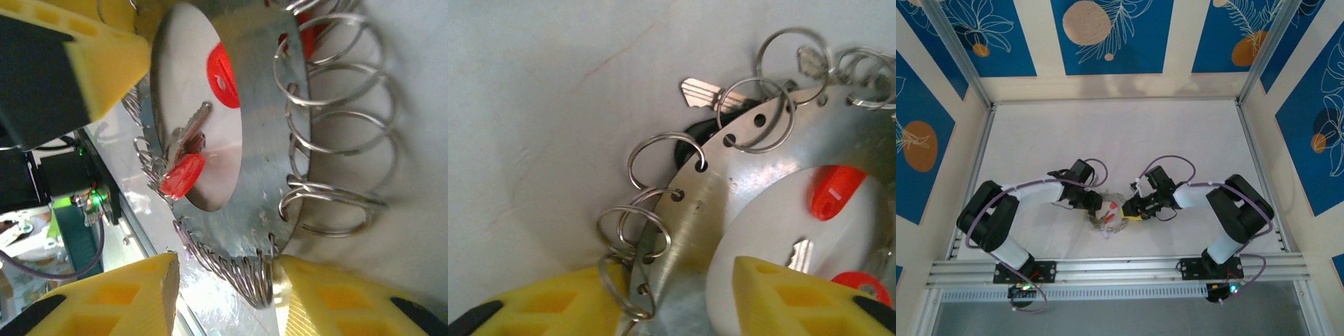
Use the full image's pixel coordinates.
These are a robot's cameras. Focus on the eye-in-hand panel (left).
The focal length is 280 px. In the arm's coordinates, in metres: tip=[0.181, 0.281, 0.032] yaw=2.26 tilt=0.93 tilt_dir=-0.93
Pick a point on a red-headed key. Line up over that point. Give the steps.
Red-headed key: at (183, 173)
Where the gripper would land: (256, 250)
Offset right in the picture ≈ -0.045 m
Offset up in the picture ≈ 0.015 m
Picture right, in the arm's axes = (cos(yaw), sin(yaw)) = (cos(2.26), sin(2.26)) = (-0.636, 0.772)
Picture up, in the arm's axes = (-sin(yaw), cos(yaw)) = (-0.772, -0.636)
Move = offset right · picture right + offset up · picture up = -0.045 · (-0.636, 0.772) + 0.015 · (-0.772, -0.636) = (0.017, -0.044) m
Target = tip + move = (0.181, 0.281) + (0.017, -0.044) = (0.198, 0.237) m
Distance to move = √(0.017² + (-0.044)²) = 0.047 m
Lined up to begin with (within 0.02 m)? 0.047 ≥ 0.02, so no
